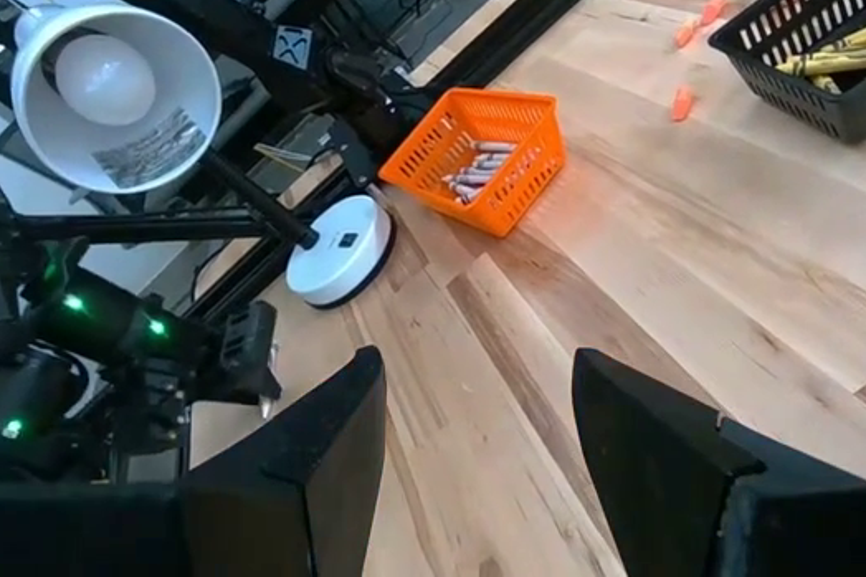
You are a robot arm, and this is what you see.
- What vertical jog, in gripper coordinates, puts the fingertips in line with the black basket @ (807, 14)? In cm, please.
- 9.5 cm up
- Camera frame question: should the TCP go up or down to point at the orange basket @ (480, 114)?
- up
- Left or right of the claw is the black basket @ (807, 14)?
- right
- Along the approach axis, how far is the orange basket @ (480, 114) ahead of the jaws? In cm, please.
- 43.3 cm
